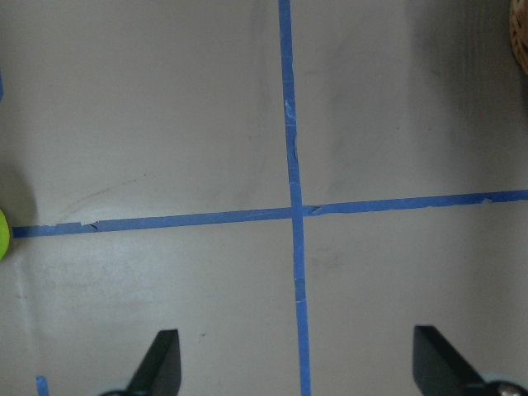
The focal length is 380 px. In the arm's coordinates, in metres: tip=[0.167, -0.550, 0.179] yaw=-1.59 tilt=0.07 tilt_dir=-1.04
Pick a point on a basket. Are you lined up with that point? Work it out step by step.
Basket: pixel (516, 16)
Spot straight below the gripper: (268, 249)
Gap right in the image ≈ 0.210 m
Gap up in the image ≈ 0.194 m
Image right, in the arm's axes = (cos(yaw), sin(yaw)) = (cos(-1.59), sin(-1.59)) = (-0.019, -1.000)
Image up, in the arm's axes = (-sin(yaw), cos(yaw)) = (1.000, -0.019)
Move = gap right * image right + gap up * image up = 0.210 * (-0.019, -1.000) + 0.194 * (1.000, -0.019) = (0.190, -0.214) m
New position = tip + move = (0.167, -0.550) + (0.190, -0.214) = (0.357, -0.764) m
Distance to move = sqrt(0.190^2 + (-0.214)^2) = 0.286 m
Lined up (within 0.02 m)? 0.286 >= 0.02, so no
